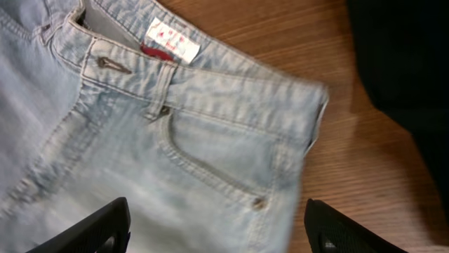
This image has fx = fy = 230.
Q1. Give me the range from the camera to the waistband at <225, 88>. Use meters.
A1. 0.20 meters

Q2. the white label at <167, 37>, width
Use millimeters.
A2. 18 millimeters

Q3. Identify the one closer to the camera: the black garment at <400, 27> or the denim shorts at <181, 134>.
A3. the black garment

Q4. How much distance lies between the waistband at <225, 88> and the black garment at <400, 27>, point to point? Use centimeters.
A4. 13 centimeters

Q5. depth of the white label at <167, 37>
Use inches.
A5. 8 inches

